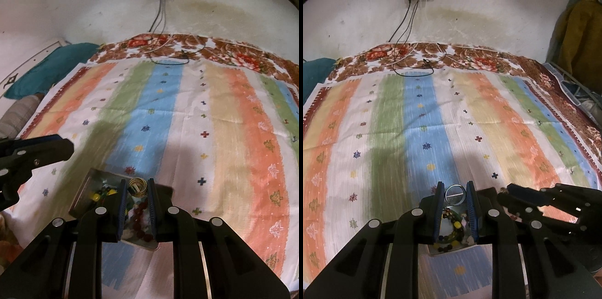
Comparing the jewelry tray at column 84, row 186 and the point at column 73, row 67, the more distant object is the point at column 73, row 67.
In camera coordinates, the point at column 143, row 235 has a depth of 8 inches.
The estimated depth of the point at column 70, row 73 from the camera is 26 inches.
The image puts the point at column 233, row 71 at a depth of 19 inches.
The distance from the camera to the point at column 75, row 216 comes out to 7 inches.
